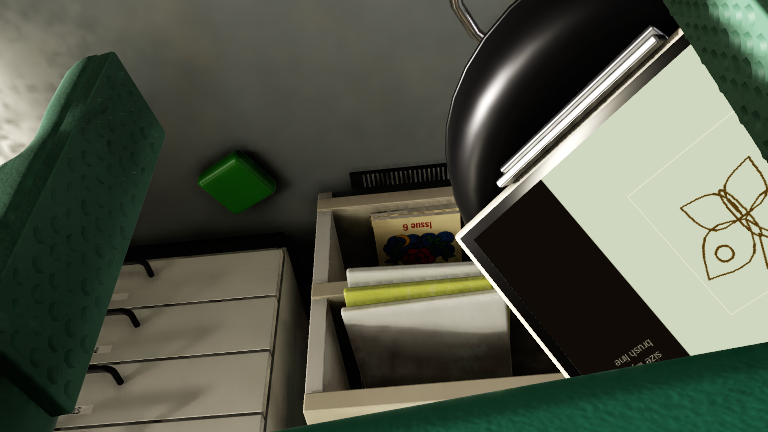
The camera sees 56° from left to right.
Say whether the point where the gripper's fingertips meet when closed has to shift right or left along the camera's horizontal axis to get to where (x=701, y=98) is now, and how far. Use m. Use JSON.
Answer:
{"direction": "right", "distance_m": 0.188}

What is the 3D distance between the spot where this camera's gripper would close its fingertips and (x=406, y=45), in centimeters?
95.8

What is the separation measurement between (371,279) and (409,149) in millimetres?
269

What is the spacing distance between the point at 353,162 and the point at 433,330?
324mm

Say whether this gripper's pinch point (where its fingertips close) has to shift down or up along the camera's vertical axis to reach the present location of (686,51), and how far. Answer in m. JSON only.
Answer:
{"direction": "up", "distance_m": 0.060}

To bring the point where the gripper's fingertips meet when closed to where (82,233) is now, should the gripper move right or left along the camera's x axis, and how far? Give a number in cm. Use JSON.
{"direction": "left", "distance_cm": 5.0}

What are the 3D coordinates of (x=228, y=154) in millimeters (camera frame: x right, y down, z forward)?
(-259, -103, 1207)

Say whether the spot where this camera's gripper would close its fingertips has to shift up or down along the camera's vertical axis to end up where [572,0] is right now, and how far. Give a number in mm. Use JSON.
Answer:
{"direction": "up", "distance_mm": 96}

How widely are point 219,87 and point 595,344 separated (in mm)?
793

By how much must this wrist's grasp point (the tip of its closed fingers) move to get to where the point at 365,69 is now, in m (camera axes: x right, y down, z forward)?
(-0.028, -0.186, 0.960)

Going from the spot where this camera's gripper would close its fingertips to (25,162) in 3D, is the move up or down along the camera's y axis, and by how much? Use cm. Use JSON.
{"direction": "down", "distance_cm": 2.8}

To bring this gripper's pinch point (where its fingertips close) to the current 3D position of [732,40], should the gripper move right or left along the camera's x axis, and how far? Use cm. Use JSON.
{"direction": "right", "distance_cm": 5.0}

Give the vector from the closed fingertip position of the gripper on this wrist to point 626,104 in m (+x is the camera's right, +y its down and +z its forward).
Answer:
(0.151, -0.032, 0.310)

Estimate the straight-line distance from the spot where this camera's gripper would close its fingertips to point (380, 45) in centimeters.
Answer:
95.7

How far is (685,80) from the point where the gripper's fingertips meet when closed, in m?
0.34

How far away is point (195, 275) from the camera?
119.3 centimetres

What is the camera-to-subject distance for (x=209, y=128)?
1.17m

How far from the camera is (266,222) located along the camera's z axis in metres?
1.31

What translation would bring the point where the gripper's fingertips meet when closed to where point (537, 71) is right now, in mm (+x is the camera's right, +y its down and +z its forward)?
(99, -56, 326)

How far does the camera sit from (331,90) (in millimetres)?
1125
